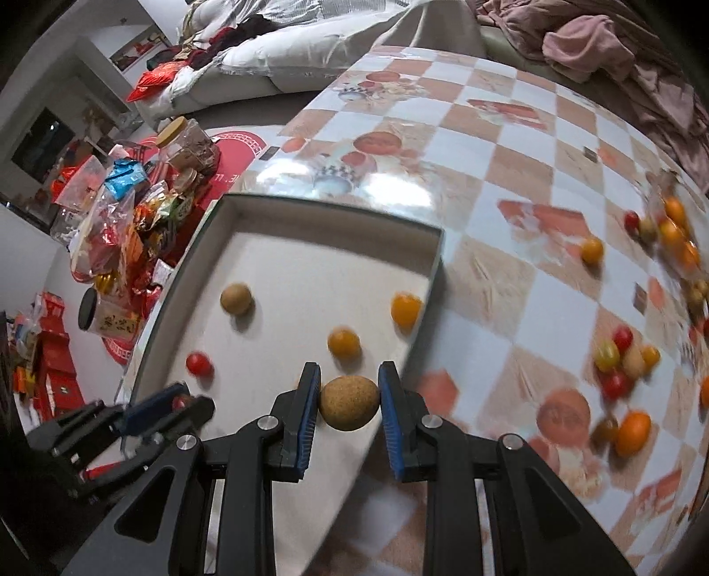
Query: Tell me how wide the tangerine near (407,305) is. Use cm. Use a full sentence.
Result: The width across the tangerine near (407,305) works out to 1.9 centimeters.
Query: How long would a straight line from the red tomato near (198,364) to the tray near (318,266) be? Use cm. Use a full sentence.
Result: The 3D distance between the red tomato near (198,364) and the tray near (318,266) comes to 12.9 centimeters.
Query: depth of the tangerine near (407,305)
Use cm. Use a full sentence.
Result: The distance from the camera to the tangerine near (407,305) is 17.3 centimeters.
